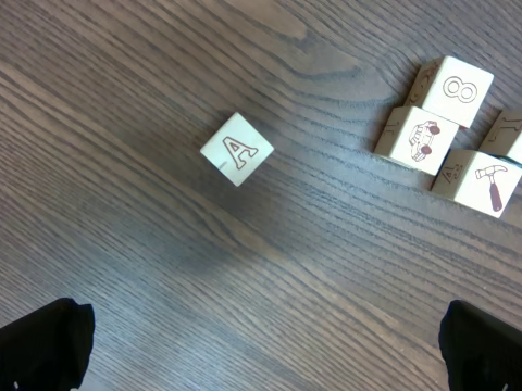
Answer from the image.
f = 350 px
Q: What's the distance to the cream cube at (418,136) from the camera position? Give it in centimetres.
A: 19.2 cm.
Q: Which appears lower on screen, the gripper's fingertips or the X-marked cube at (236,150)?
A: The gripper's fingertips.
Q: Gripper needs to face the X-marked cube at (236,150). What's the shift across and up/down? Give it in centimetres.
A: 0.9 cm left and 1.0 cm up.
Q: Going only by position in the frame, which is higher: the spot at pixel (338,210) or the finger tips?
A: The spot at pixel (338,210).
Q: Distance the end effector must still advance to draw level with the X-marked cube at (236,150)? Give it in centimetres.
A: 11.4 cm.
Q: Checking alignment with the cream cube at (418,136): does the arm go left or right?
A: Right.
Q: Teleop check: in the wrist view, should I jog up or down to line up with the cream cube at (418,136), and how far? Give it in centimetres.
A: 1.7 cm up.
